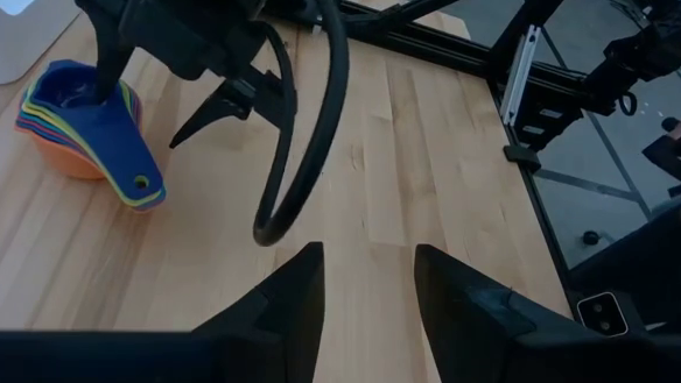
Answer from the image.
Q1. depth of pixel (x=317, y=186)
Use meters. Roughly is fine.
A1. About 0.40 meters.

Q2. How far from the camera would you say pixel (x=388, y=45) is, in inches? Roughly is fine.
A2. Close to 24 inches.

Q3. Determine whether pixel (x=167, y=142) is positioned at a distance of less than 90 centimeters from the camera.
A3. yes

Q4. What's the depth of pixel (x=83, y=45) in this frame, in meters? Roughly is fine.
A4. Close to 0.41 meters.

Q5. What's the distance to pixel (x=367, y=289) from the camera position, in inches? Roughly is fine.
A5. Maybe 14 inches.

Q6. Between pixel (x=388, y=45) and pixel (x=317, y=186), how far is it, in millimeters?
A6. approx 318 millimeters

